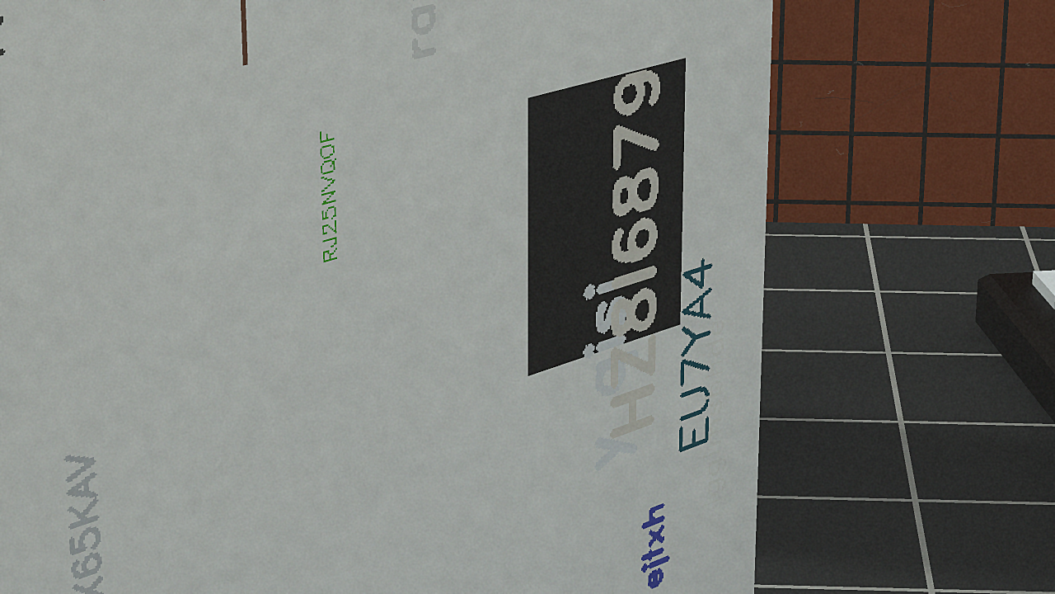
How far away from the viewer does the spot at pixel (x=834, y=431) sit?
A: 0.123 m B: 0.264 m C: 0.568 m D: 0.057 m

C

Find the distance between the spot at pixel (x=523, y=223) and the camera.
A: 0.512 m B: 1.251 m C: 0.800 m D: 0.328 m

D

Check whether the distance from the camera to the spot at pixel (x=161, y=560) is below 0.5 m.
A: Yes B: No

A

